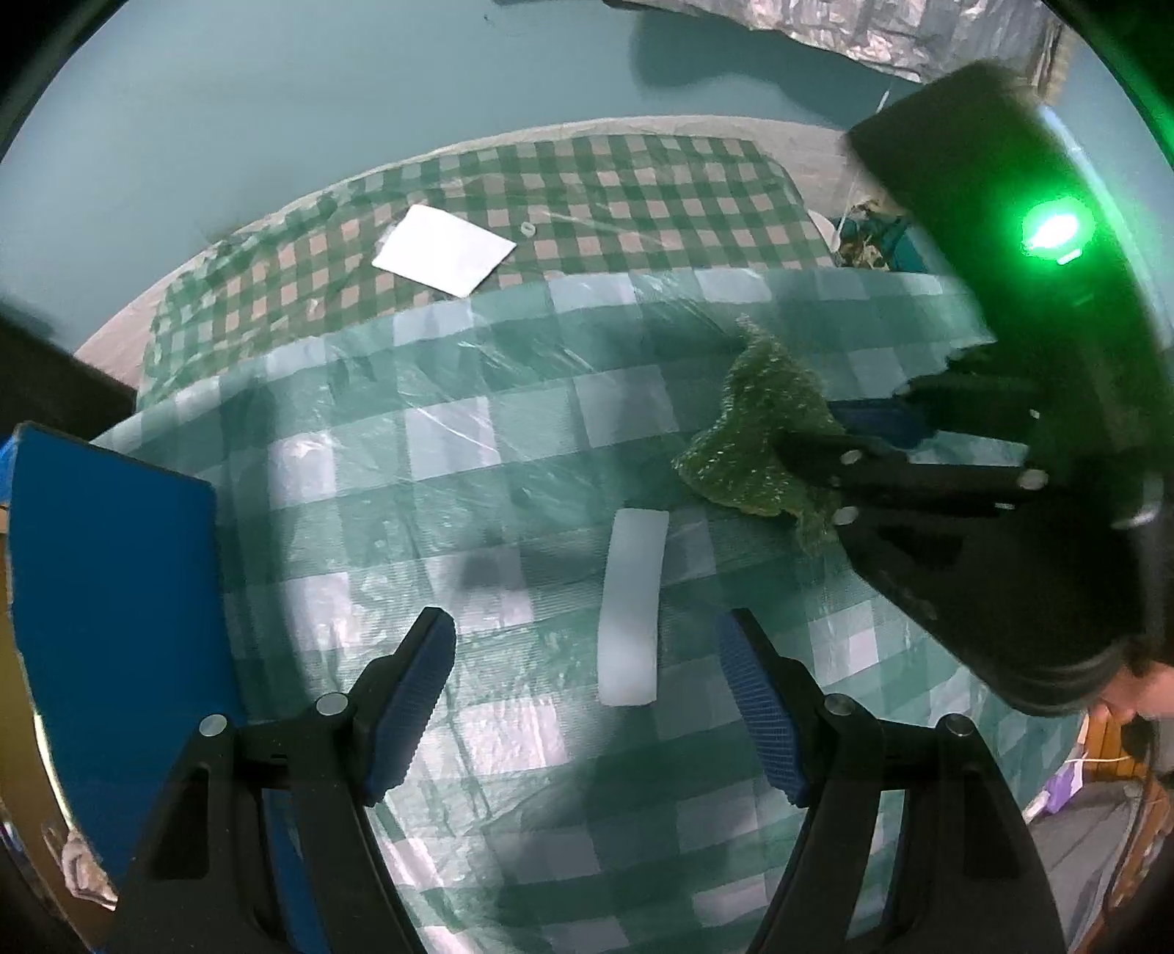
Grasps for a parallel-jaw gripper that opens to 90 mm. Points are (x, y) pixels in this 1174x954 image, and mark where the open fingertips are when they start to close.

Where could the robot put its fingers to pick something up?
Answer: [[568, 604], [686, 611]]

